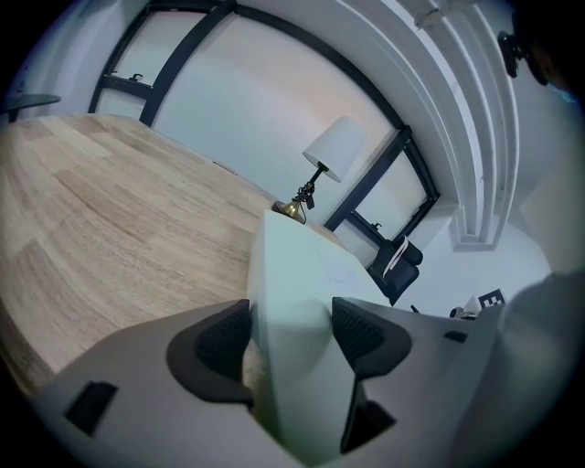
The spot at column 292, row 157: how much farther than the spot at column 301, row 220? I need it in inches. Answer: Roughly 14.6 inches
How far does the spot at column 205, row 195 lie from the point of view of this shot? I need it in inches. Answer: Roughly 10.6 inches
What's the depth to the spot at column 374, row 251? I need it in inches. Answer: Roughly 54.5 inches
